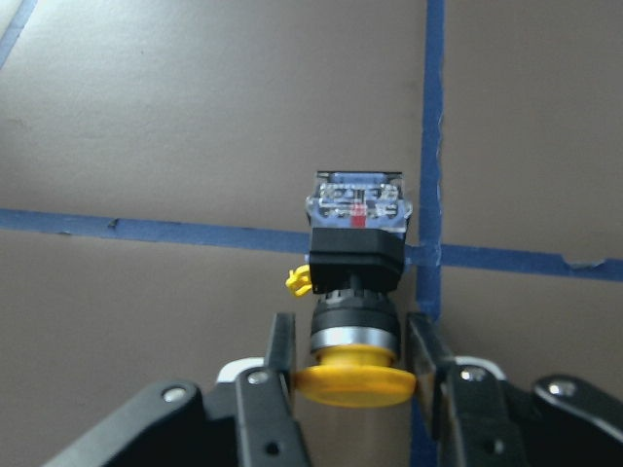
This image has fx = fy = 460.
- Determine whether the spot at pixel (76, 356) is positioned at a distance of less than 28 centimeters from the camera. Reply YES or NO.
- YES.
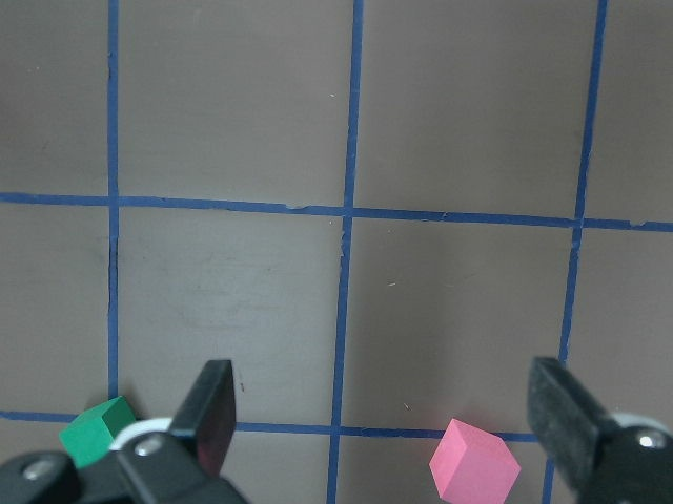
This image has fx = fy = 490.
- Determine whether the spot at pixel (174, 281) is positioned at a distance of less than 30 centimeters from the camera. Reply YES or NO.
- NO.
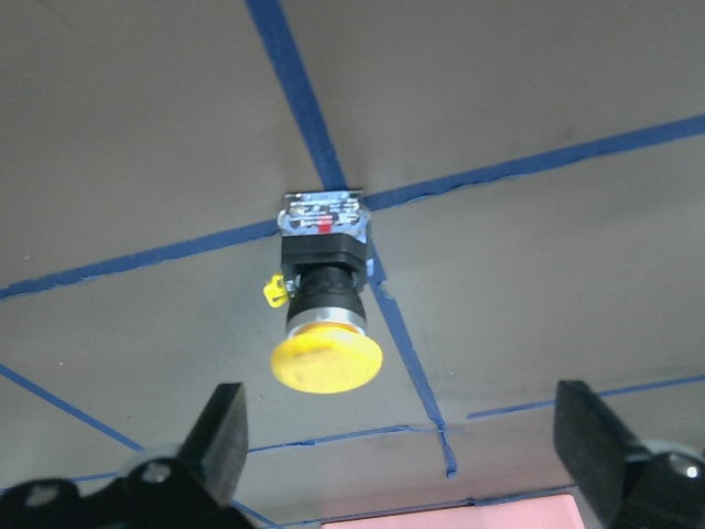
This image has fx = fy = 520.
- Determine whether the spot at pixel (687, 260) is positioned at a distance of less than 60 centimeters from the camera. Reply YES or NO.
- YES.
